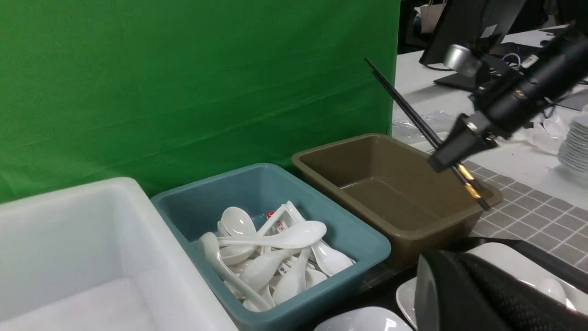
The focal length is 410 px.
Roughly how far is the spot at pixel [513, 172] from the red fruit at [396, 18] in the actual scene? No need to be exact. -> I don't see any red fruit in this image.
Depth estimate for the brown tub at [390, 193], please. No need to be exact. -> Looks like 82cm.
